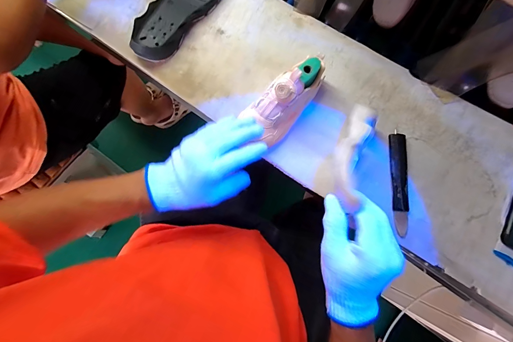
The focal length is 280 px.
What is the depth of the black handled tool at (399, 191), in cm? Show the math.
Edges: (396, 133), (403, 237)
Real span across the view ≈ 17.6 cm
Span in the image = √((403 - 396)² + (237 - 133)²) = 104 px
Depth = focal length × real span / span in the image = 280 × 17.6 / 104 = 47.4 cm
